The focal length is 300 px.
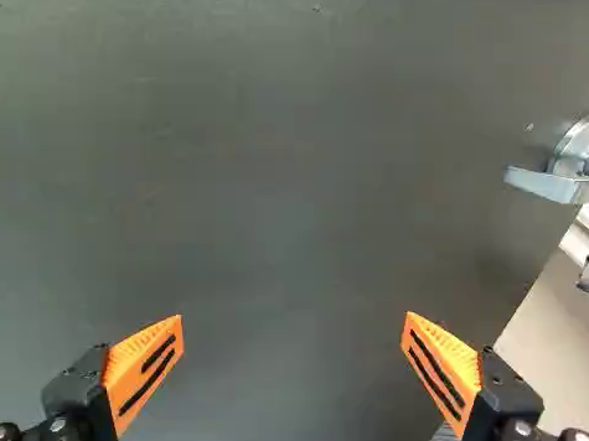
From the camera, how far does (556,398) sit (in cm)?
87.9

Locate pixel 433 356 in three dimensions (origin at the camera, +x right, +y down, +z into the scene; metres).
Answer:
(0.068, 0.067, 0.140)

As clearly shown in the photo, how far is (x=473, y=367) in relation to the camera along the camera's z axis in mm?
124

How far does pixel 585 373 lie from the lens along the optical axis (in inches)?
31.74

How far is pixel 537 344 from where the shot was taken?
100.7cm

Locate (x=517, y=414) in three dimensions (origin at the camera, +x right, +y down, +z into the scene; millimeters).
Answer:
(85, 73, 104)

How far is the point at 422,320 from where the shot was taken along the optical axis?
0.160 metres

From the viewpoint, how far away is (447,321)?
17.05 inches

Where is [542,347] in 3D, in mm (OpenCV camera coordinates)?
(854, 437, 980)

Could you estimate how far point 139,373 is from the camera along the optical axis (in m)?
0.131

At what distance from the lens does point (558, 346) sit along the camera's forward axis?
0.923 meters

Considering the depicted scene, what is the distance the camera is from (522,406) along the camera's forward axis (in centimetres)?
10.6
